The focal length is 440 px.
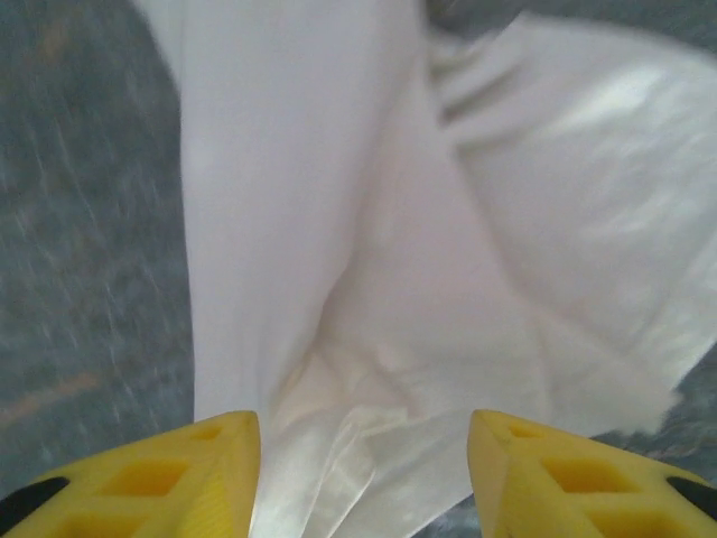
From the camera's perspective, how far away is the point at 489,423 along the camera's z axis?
0.082 m

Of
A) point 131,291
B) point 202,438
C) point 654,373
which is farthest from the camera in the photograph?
point 131,291

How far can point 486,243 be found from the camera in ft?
0.566

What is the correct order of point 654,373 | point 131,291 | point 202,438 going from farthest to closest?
point 131,291, point 654,373, point 202,438

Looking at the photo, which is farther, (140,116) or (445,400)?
(140,116)

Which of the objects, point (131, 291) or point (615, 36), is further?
point (131, 291)

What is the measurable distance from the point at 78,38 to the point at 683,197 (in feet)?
0.915

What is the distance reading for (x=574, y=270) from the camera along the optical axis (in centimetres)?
16.6

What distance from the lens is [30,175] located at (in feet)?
0.695

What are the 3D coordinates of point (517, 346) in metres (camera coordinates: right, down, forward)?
(0.059, 0.031, 0.167)

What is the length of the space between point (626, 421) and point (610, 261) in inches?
2.31

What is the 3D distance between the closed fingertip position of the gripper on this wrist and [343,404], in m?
0.082

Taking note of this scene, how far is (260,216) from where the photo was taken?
18.7 cm

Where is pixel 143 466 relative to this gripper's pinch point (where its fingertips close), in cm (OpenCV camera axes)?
(-3.6, -0.3, -2.3)

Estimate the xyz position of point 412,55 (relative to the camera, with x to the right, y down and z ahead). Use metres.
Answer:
(0.020, -0.086, 0.179)

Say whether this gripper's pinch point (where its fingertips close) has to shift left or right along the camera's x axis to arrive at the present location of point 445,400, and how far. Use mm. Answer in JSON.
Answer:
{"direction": "right", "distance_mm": 31}

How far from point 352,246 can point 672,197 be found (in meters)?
0.123

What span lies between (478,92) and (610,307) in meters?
0.099

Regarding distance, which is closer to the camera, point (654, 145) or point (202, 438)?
point (202, 438)

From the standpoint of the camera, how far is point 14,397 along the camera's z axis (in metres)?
0.202

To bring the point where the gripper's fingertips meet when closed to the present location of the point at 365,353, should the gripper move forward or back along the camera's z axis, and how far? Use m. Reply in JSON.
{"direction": "forward", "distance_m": 0.083}

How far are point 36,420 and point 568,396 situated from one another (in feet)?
0.757

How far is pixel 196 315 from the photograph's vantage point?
190mm

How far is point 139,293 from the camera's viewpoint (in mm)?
196

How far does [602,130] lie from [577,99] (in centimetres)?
1.6

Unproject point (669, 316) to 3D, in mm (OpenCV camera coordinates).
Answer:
(112, 19, 158)

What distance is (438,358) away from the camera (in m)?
0.171
